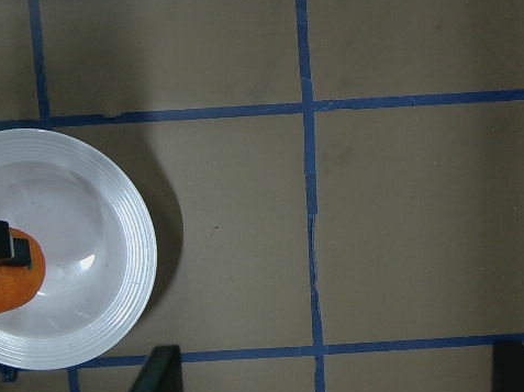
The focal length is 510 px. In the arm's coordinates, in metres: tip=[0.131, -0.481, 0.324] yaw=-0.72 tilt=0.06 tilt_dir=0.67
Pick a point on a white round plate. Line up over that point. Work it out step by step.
White round plate: at (37, 180)
Spot straight below the gripper: (305, 211)
Gap right in the image ≈ -0.247 m
Gap up in the image ≈ 0.037 m
Image right, in the arm's axes = (cos(yaw), sin(yaw)) = (cos(-0.72), sin(-0.72)) = (0.752, -0.659)
Image up, in the arm's axes = (-sin(yaw), cos(yaw)) = (0.659, 0.752)
Move = gap right × image right + gap up × image up = -0.247 × (0.752, -0.659) + 0.037 × (0.659, 0.752) = (-0.161, 0.191) m
New position = tip + move = (0.131, -0.481) + (-0.161, 0.191) = (-0.030, -0.290) m
Distance to move = √((-0.161)² + 0.191²) = 0.250 m
Already lined up (within 0.02 m)? 0.250 ≥ 0.02, so no
